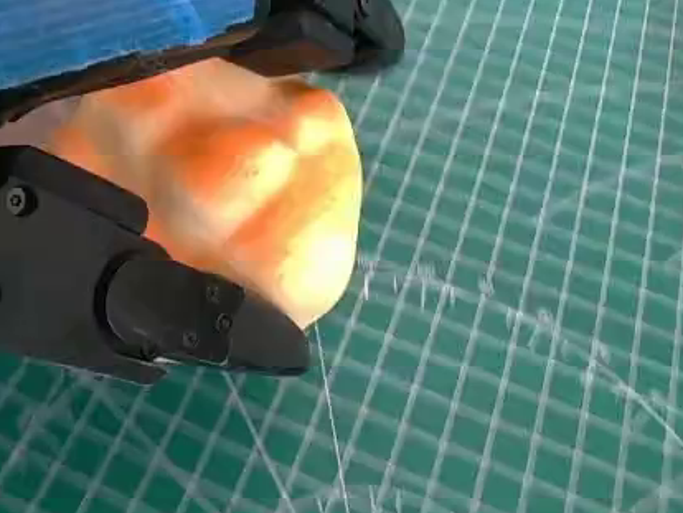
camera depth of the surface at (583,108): 20.6 cm
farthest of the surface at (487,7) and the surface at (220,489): The surface at (487,7)
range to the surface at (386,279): 16.9 cm
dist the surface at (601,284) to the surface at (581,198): 2.7 cm
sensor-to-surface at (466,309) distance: 16.7 cm
